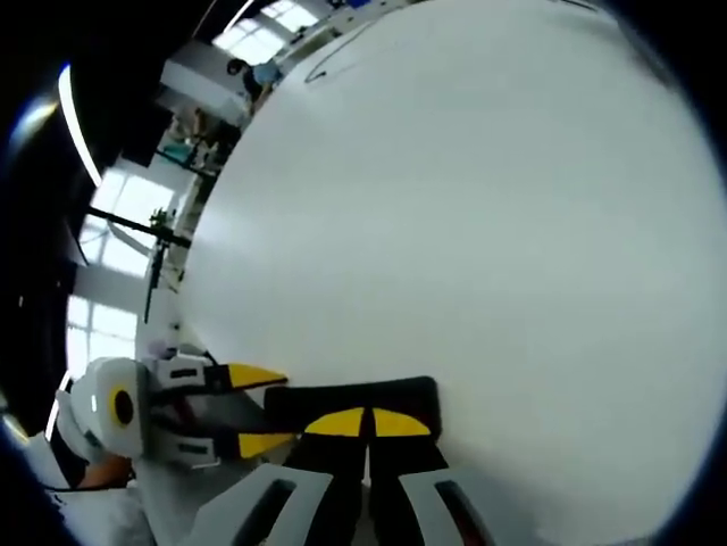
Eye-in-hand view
does the spot at pixel (193, 240) exceed 1300 millimetres in distance from the camera
Answer:
No
How far does the spot at pixel (419, 129) lie from the point of view of this shot (mm)? Answer in a sentence.
Answer:
The distance between the lens and the spot at pixel (419, 129) is 177 millimetres.
Which one is farther, camera-wise: the spot at pixel (317, 113) or the spot at pixel (290, 270)? Answer in a sentence.
Answer:
Checking the spot at pixel (317, 113) against the spot at pixel (290, 270), the farther from the camera turns out to be the spot at pixel (317, 113).
How do the spot at pixel (174, 321) and the spot at pixel (301, 232) compare, which is closer to the camera? Answer in a sentence.
Answer:
Weighing the spot at pixel (174, 321) against the spot at pixel (301, 232) for camera distance, the nearer is the spot at pixel (301, 232).
